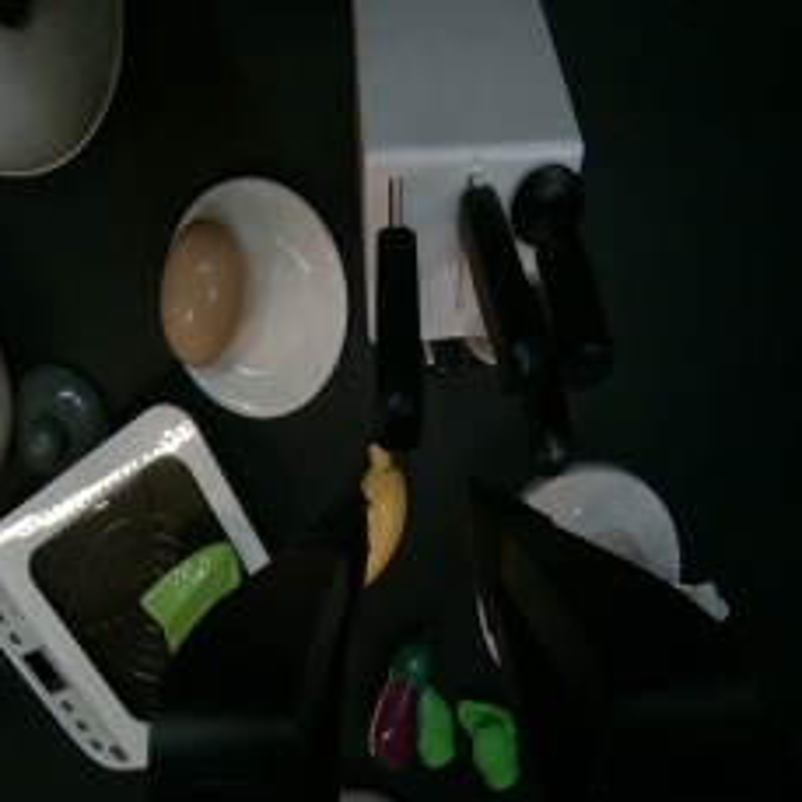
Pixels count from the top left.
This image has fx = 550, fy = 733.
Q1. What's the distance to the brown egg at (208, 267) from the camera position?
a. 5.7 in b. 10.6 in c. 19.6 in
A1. b.

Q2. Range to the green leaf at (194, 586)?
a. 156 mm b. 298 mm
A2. b.

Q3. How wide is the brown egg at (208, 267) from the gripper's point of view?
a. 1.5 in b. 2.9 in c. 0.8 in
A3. a.

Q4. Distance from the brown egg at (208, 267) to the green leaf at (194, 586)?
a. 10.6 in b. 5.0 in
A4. b.

